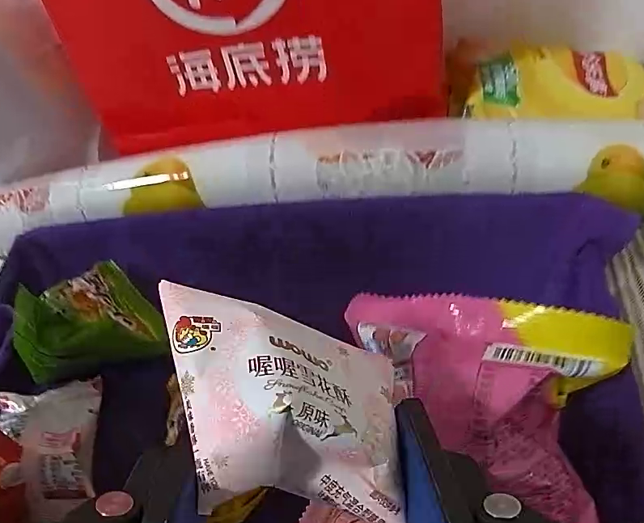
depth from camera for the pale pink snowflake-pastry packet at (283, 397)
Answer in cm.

Depth: 9.1 centimetres.

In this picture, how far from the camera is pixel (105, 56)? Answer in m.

Pixel (105, 56) sits about 0.264 metres away.

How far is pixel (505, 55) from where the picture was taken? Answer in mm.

Close to 298 millimetres.

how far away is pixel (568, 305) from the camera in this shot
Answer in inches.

7.9 inches, roughly.

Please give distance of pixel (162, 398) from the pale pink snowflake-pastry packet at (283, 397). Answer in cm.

roughly 15.7 centimetres

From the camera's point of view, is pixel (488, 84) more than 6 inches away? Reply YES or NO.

YES

